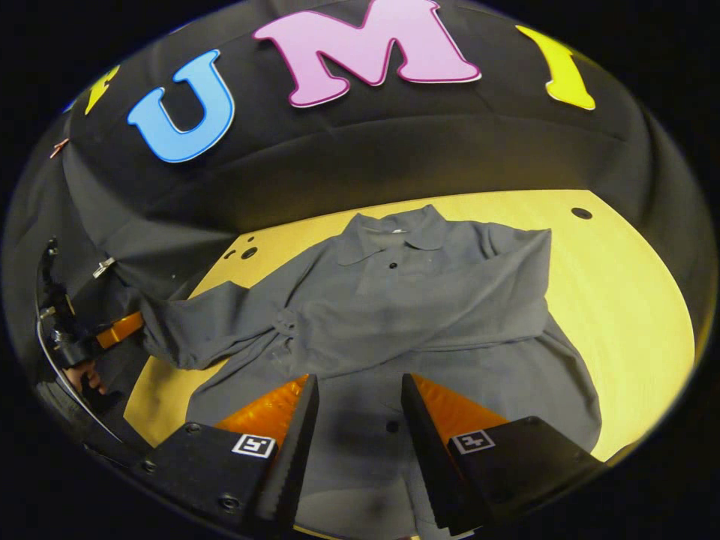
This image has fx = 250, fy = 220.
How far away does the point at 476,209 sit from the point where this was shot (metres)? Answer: 0.454 meters
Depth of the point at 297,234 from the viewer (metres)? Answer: 0.592 meters
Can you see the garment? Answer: Yes
